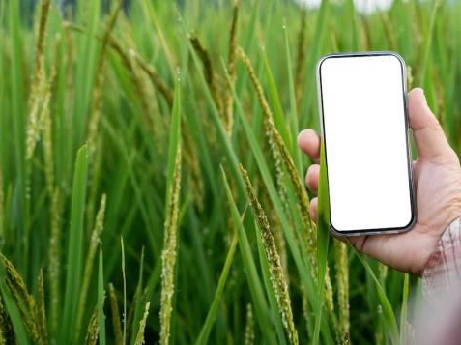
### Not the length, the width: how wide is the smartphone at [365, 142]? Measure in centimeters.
7.3 cm

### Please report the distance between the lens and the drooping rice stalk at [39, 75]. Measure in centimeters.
118.1 cm

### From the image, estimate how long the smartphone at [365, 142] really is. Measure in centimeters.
15.9 cm

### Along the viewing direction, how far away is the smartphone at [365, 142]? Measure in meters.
1.044 m

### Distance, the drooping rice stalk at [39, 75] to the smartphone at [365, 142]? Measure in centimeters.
34.9 cm

